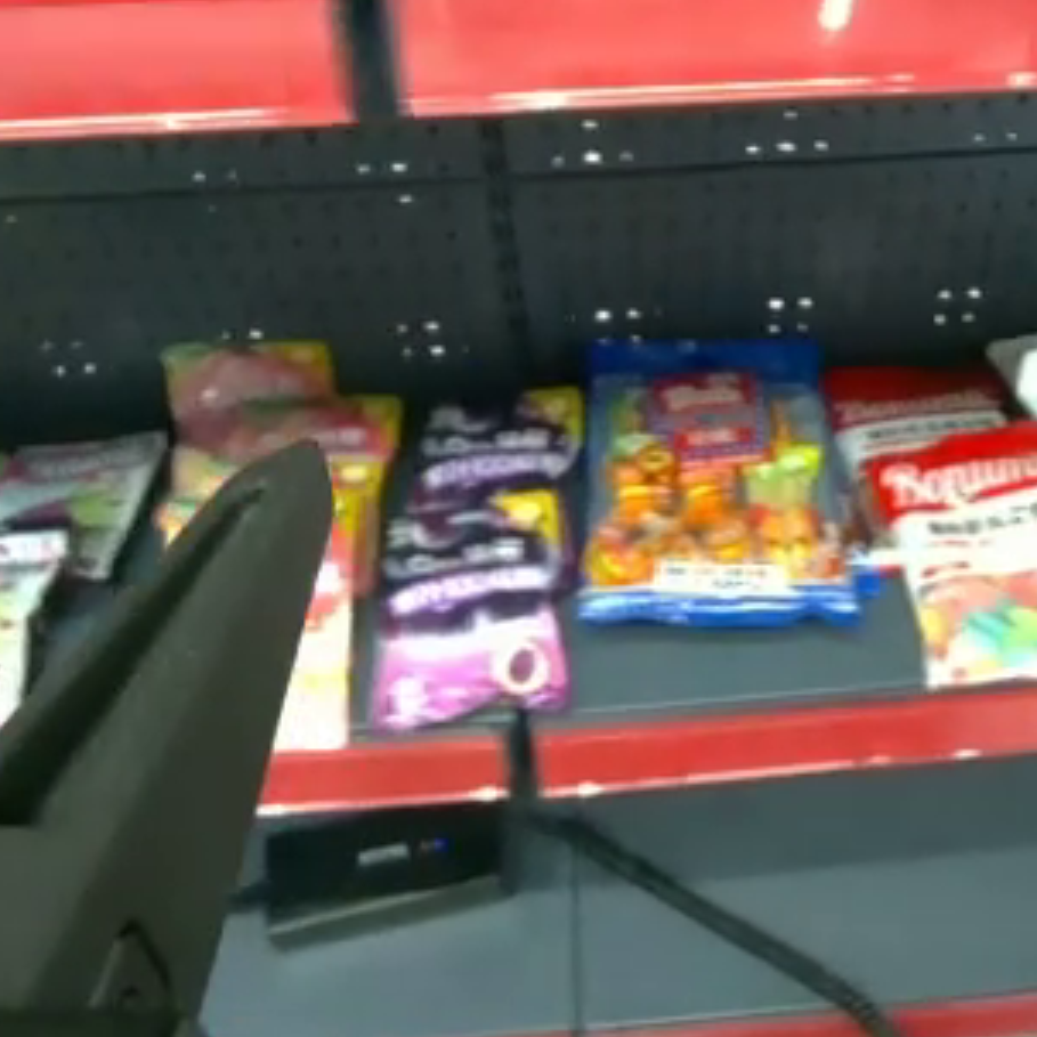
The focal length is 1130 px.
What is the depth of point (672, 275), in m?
0.75
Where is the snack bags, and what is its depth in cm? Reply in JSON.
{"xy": [689, 487], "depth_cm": 68.9}
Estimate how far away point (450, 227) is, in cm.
71.2
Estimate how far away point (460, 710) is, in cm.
61.4
